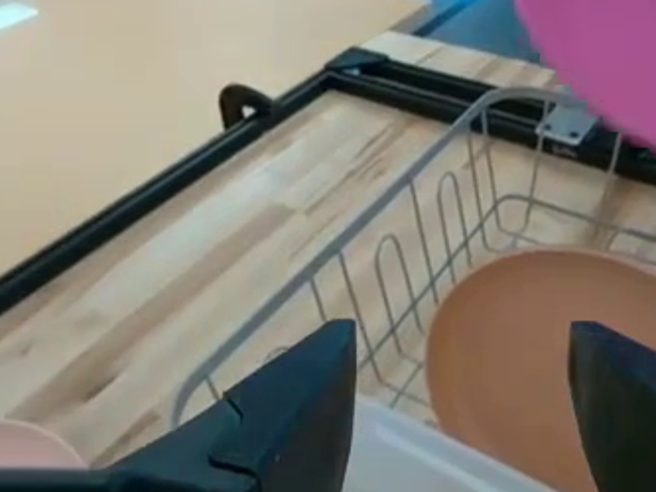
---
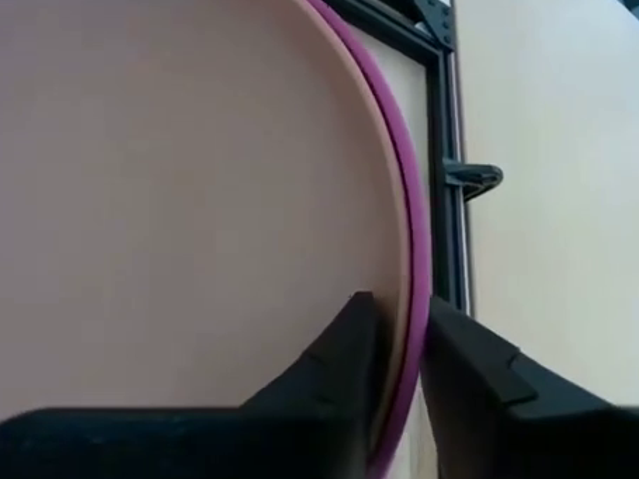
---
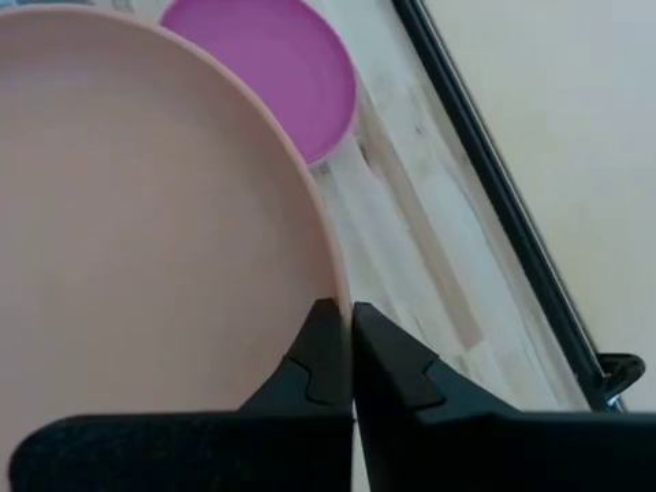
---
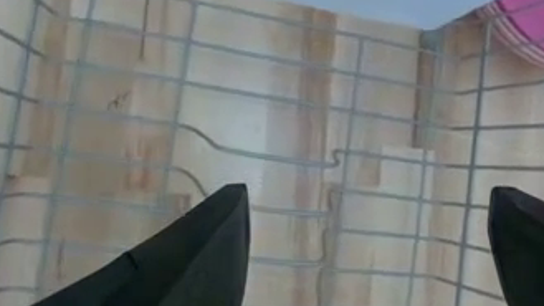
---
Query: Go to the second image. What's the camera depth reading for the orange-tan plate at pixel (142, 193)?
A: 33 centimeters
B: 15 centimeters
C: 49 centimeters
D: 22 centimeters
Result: B
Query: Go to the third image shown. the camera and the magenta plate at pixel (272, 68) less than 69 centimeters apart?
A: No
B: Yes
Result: B
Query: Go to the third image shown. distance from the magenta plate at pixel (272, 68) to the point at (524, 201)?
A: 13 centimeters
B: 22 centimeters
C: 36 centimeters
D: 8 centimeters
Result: C
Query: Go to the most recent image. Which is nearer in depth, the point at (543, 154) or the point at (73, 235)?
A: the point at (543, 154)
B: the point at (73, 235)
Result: B
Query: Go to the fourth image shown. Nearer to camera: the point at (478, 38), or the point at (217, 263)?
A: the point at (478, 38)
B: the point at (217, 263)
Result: B
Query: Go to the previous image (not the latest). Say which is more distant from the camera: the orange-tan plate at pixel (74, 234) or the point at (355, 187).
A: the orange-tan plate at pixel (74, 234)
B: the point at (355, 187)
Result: B
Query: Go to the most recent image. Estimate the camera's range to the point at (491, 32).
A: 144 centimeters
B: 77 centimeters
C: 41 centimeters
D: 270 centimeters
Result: C
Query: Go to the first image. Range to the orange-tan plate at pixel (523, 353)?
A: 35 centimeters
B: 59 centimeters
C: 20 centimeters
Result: A
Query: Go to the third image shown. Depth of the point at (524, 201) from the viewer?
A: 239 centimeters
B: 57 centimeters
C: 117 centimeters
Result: B
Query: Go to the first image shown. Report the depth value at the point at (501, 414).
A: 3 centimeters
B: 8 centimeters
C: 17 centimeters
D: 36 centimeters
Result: D
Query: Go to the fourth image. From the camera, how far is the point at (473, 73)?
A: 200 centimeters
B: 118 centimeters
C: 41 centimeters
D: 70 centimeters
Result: C
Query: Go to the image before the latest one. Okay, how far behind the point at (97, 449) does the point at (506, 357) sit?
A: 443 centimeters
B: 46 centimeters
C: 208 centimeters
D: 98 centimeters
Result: B
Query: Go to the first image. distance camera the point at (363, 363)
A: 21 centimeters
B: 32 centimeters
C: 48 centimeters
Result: C
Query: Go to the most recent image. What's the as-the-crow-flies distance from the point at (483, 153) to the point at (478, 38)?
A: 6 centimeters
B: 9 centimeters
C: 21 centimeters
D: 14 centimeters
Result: B
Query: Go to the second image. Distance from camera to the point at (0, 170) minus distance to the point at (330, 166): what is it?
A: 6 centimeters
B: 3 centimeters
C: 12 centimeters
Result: B
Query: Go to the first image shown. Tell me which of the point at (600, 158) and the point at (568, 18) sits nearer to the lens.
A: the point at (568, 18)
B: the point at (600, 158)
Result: A
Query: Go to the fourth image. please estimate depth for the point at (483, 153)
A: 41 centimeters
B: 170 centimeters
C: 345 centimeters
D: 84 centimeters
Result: A
